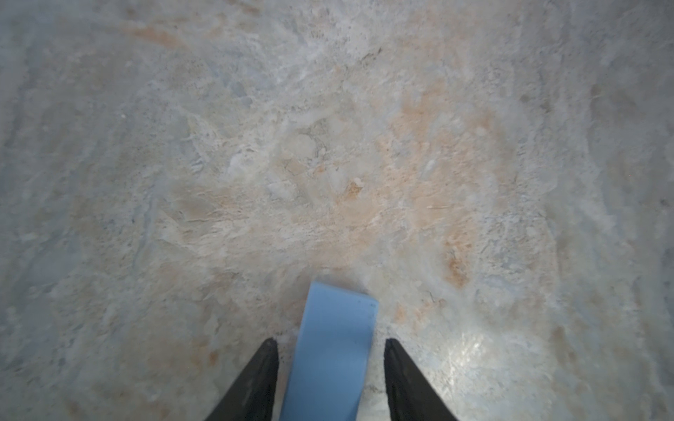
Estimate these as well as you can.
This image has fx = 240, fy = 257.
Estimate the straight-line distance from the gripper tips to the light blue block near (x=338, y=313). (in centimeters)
1.5 cm.
